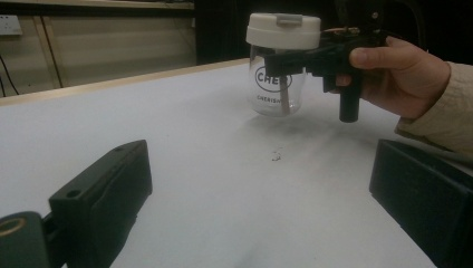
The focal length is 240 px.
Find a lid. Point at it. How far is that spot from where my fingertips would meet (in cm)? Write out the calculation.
Where the fingertips would meet: pixel (257, 150), depth ≈ 11.4 cm
Lid: pixel (277, 30), depth ≈ 24.4 cm
Ahead = object depth − fingertip depth = 24.4 − 11.4 = 13.0 cm
Right of the fingertips ≈ 3.1 cm
Down from the fingertips ≈ -11.2 cm
Distance = √(ahead² + right² + down²) = √(13.0² + 3.1² + (-11.2)²) = 17.4 cm
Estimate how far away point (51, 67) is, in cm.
126.8
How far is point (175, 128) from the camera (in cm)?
30.9
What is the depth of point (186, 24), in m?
1.744
